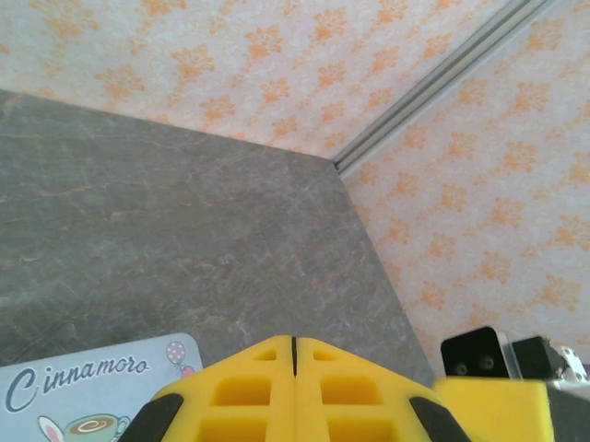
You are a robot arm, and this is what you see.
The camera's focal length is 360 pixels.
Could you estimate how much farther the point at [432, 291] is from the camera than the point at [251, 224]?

roughly 16.8 cm

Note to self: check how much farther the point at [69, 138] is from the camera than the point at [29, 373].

roughly 18.8 cm

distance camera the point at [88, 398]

roughly 22.9 cm

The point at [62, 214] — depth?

roughly 35.6 cm

